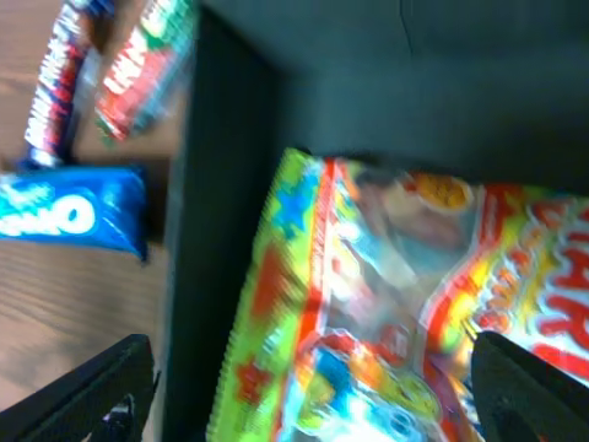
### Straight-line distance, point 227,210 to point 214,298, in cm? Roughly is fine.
4 centimetres

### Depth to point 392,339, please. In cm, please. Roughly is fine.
17 centimetres

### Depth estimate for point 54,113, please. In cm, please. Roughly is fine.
27 centimetres

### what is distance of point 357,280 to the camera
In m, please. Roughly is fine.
0.18 metres

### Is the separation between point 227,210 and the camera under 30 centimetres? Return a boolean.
true

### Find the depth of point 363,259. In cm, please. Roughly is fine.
18 centimetres

